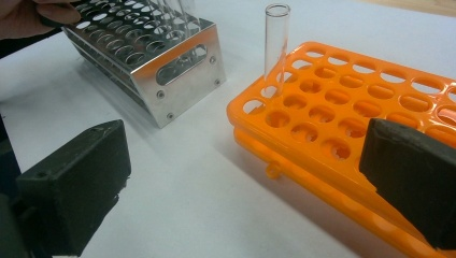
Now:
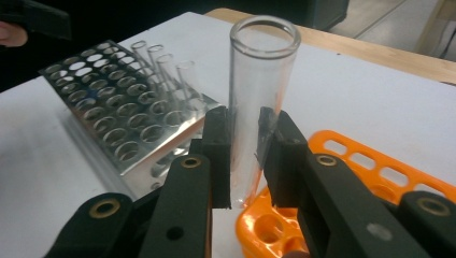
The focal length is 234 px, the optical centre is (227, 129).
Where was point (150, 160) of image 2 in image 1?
[155, 65]
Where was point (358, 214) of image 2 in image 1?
on the gripper
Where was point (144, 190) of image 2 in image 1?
[151, 95]
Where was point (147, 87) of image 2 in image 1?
[151, 18]
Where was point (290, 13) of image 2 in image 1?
out of view
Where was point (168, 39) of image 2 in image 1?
out of view
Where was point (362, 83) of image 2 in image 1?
[352, 19]
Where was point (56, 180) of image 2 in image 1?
[75, 109]
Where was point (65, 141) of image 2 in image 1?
[79, 81]
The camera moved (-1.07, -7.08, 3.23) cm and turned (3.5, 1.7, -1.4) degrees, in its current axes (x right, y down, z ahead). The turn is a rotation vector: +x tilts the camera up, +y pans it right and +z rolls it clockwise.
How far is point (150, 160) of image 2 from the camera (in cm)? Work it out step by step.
Match in image 1: (155, 65)
Lens distortion: small
Corrected for the turn = (155, 65) rotated by (-3.5, -1.7, 1.4) degrees = (150, 78)
Shift in y = 78 − 160 = -82 px
Pixels from centre = 78 − 129 = -51 px
Depth = (focal length × move down − pixels from centre × move ahead) ÷ shift = (234 × (-7.08) − (-51) × 3.23) ÷ (-82) = (-1656.72 − (-164.73)) ÷ (-82) = -1491.99 ÷ (-82) = 18.2 cm
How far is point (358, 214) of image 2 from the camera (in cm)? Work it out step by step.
Match in image 1: it moves with the camera, so can't triangulate
Depth by eye ≈ 5.3 cm
